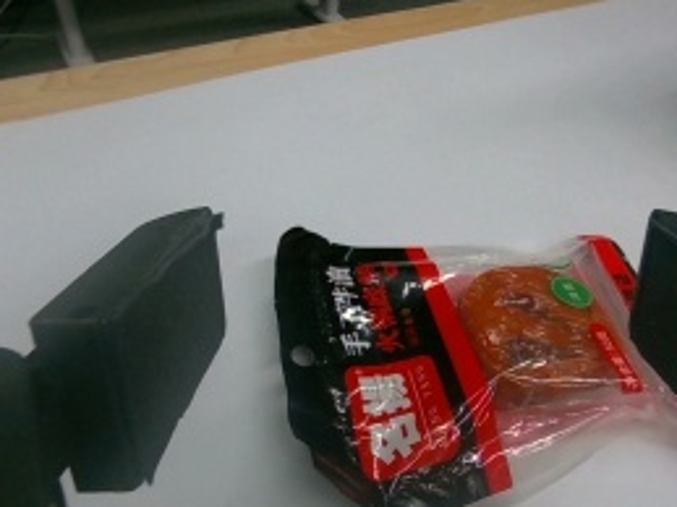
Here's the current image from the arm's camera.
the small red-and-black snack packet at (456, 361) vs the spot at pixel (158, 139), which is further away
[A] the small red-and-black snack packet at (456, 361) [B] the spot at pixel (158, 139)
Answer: B
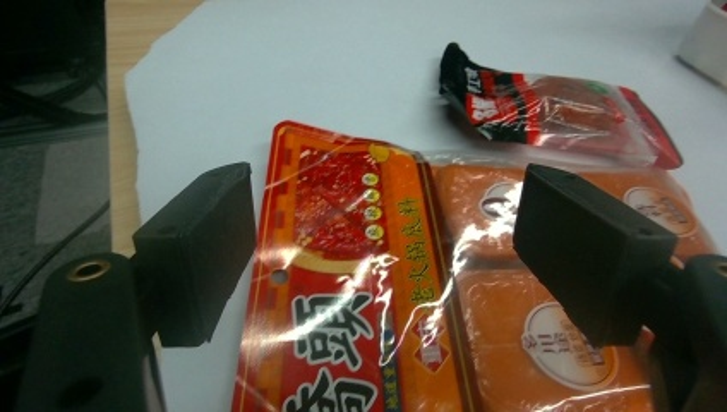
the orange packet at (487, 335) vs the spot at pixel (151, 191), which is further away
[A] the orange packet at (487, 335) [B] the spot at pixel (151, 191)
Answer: B
